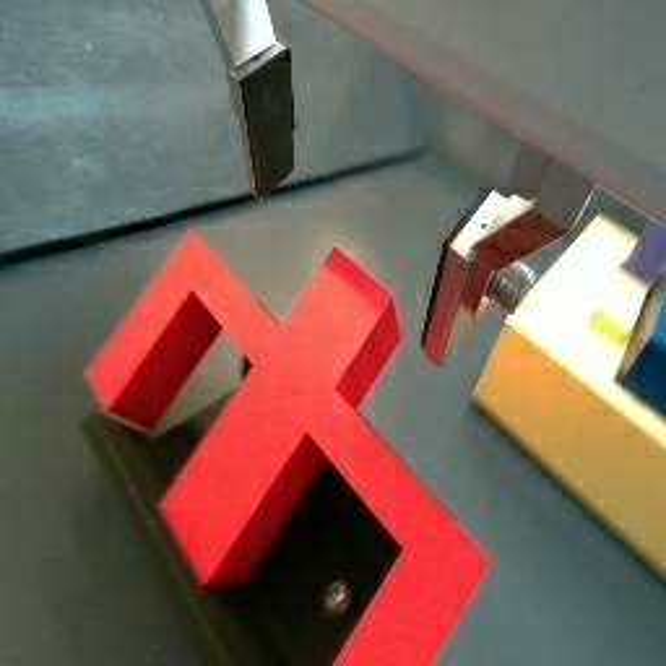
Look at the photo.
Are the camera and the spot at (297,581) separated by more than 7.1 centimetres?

yes

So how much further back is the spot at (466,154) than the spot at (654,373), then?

32.9 centimetres

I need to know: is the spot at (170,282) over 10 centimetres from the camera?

yes

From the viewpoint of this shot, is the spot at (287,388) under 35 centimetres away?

yes

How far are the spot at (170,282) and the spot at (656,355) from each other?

24.1 centimetres

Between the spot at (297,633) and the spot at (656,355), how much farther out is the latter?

4.8 centimetres

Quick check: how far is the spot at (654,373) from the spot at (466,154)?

38.2 centimetres

